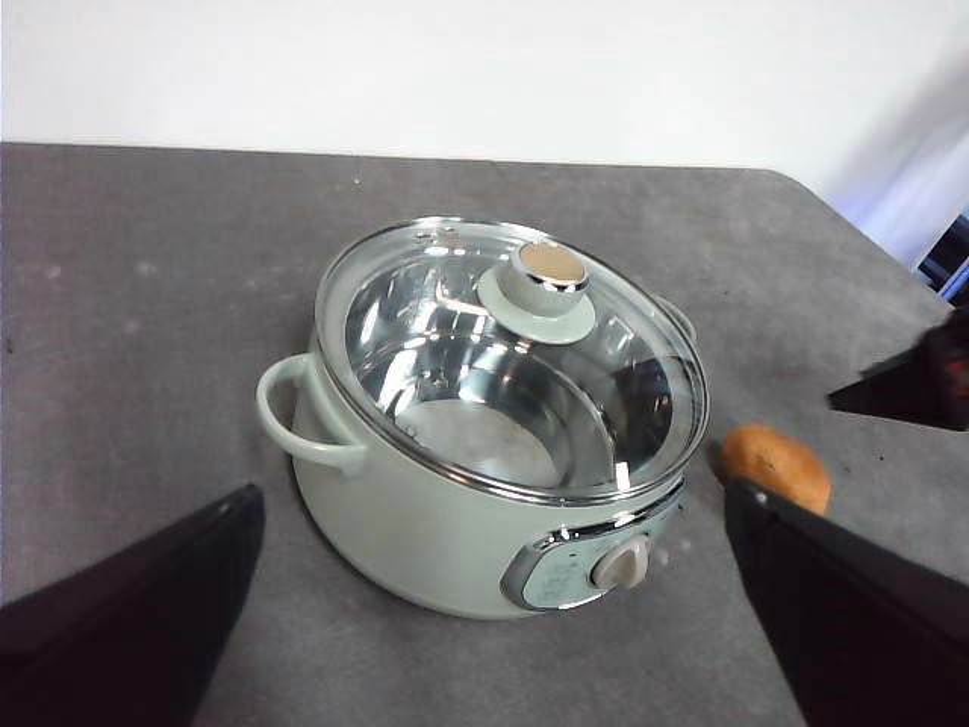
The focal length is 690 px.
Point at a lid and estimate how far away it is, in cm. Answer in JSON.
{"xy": [506, 359], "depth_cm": 51.7}
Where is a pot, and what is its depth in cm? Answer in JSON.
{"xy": [503, 402], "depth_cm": 54.0}
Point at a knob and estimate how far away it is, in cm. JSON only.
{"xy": [624, 567], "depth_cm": 36.7}
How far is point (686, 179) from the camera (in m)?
1.014
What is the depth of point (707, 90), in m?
0.974
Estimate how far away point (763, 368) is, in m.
0.706
